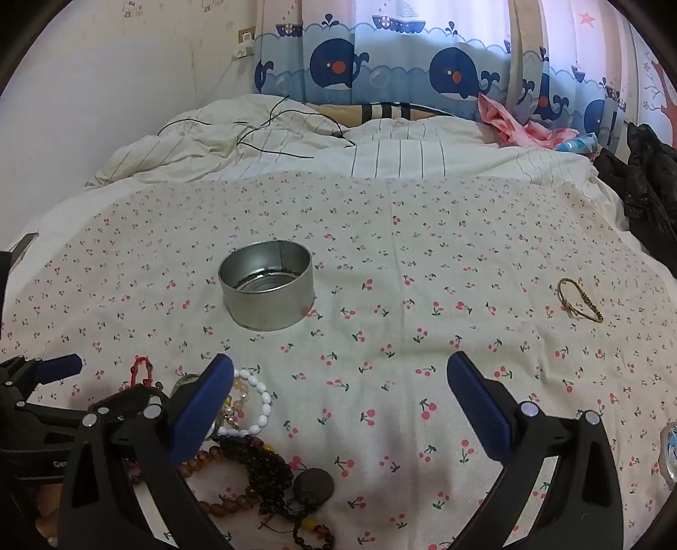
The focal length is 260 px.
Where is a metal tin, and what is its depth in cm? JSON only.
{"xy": [266, 279], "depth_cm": 29.9}
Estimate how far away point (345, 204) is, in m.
0.43
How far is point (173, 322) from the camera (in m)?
0.25
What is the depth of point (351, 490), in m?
0.13
